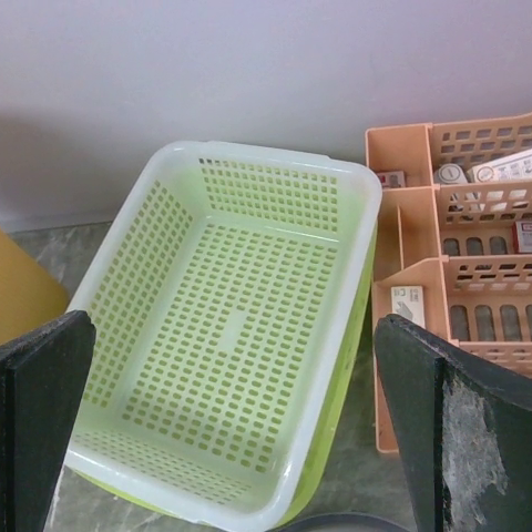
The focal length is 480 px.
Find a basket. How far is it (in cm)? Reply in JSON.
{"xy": [221, 298], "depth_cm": 55.6}
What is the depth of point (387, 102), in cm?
50.0
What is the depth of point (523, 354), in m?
0.405
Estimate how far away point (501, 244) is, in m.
0.516
